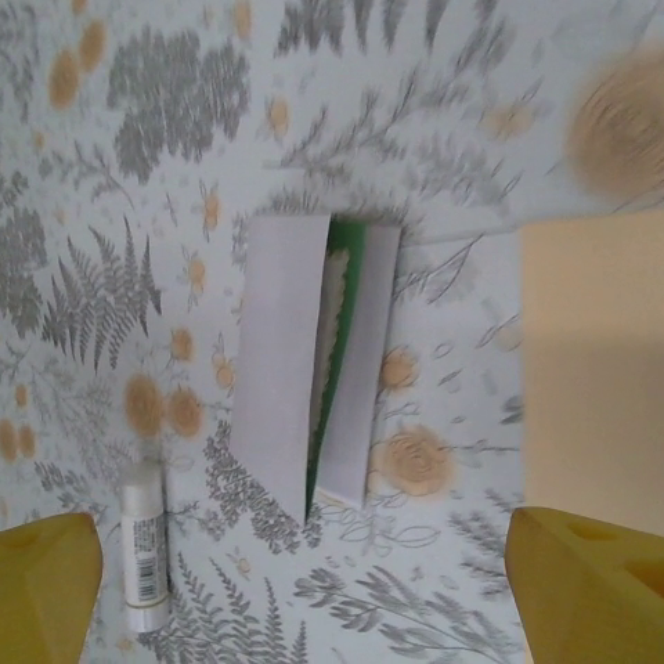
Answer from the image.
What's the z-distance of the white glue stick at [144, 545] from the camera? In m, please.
approximately 0.316m

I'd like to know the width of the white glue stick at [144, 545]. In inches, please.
approximately 1.0in

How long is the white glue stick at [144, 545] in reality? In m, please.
approximately 0.099m

